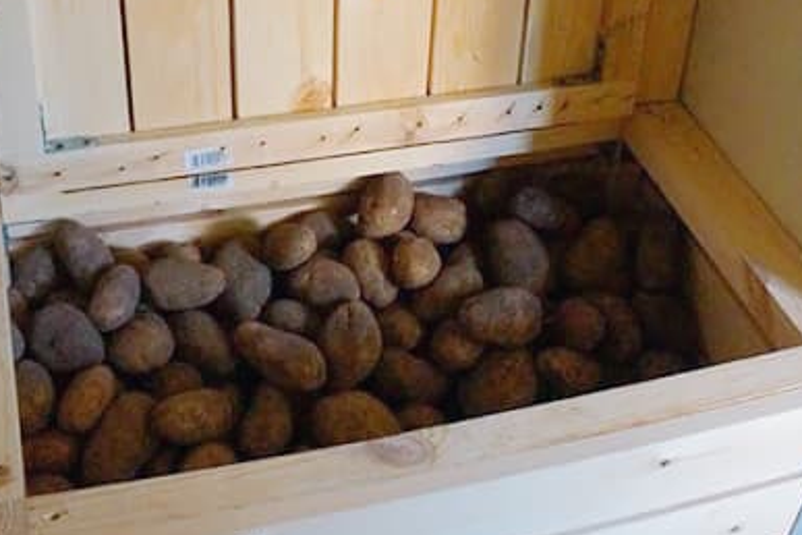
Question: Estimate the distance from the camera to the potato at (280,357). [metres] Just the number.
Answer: 1.89

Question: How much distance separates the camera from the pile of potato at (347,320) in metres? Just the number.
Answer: 1.93

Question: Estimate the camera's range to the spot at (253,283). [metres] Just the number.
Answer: 1.97

